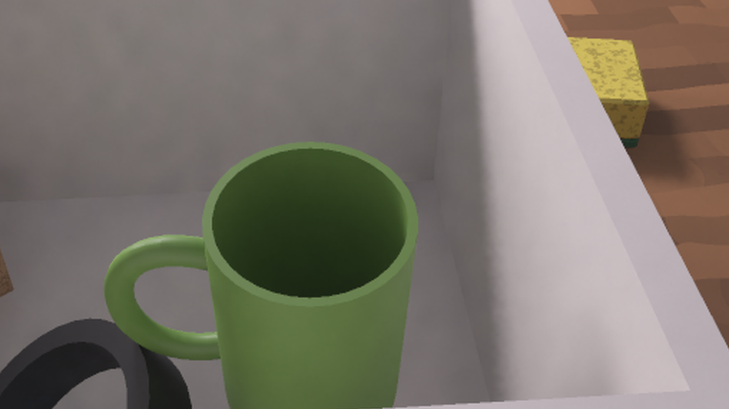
1. Could you estimate how far the mug seen at (295, 249) is from the camera, in cm? A rough figure will do. Leave out the unit.
34
2. Guess how far the point at (122, 382) is from the lens. Answer in cm. A rough figure will do. Leave out the unit.
41
3. how far the point at (136, 190) from the mug seen at (295, 249)
Answer in cm. A rough figure will do. Leave out the unit.
20
4. Could you tell me how far apart the point at (238, 17) and the point at (497, 7) really are, in cm? A rough figure will do. Leave out the unit.
14
5. What distance separates the point at (238, 17) from the camera, in cm? A rough figure will do. Leave out the unit.
44
6. Is the point at (497, 7) further back in the scene than the point at (459, 199)? (yes/no)
No
7. distance camera the point at (136, 190)
Answer in cm. A rough figure will do. Leave out the unit.
51
